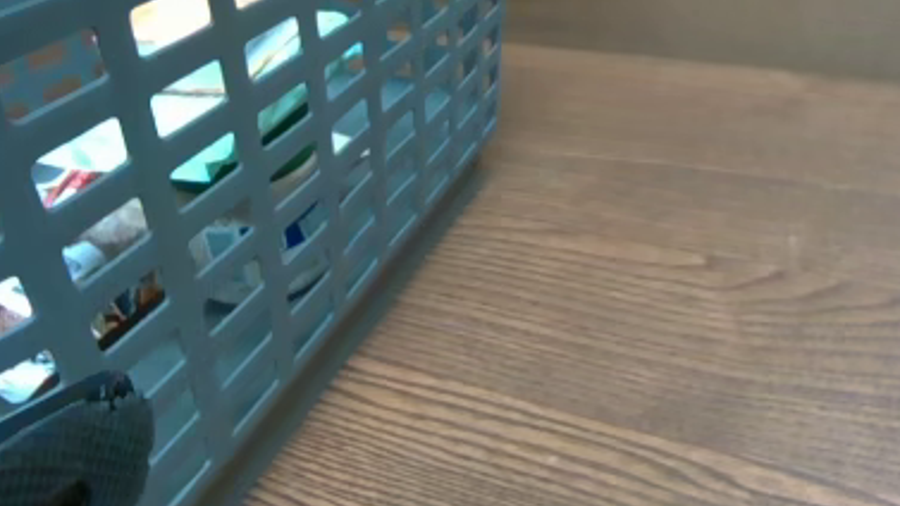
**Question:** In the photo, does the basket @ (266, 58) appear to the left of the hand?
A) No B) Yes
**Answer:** B

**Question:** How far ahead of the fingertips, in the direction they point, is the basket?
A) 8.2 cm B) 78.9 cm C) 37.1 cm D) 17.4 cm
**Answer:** D

